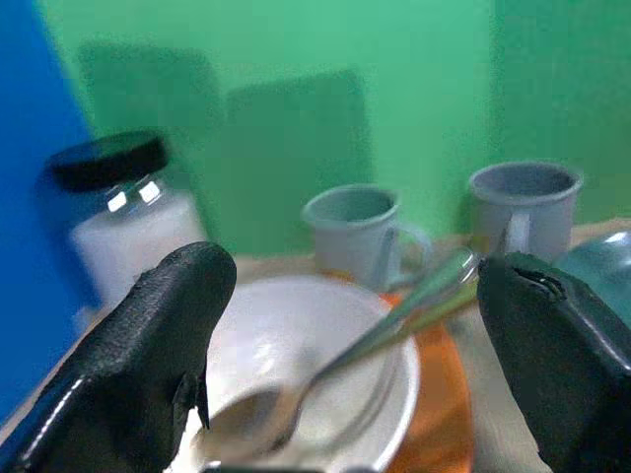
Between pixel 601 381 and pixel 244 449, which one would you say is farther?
pixel 244 449

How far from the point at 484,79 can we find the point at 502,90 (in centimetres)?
1.9

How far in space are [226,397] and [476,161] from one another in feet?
1.000

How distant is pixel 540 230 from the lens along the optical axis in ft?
1.016

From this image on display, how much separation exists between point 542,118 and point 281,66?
9.55 inches

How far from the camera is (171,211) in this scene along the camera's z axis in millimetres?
357

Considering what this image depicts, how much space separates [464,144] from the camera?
0.378m

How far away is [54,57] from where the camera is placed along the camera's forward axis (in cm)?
36.4

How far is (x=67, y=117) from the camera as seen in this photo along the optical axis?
376 millimetres

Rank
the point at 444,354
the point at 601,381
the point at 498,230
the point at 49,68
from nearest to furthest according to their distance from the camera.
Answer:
the point at 601,381, the point at 444,354, the point at 498,230, the point at 49,68

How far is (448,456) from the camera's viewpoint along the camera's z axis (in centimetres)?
20.7

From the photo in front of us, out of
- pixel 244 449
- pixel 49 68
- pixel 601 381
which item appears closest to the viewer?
pixel 601 381

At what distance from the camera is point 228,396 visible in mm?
250

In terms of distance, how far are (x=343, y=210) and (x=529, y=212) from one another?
159mm

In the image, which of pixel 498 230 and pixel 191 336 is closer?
pixel 191 336

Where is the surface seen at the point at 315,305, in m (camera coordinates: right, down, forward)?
(-0.002, 0.044, 0.262)

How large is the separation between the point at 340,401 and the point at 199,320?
172mm

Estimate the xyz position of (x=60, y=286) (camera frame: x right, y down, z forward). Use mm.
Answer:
(-231, 43, 355)

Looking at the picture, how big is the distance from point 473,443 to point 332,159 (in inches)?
10.61

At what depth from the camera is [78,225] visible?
338 millimetres

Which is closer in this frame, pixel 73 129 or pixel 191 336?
pixel 191 336

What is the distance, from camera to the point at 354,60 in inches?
13.85

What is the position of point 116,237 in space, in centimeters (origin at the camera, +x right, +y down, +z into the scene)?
(-16.9, 0.0, 33.2)
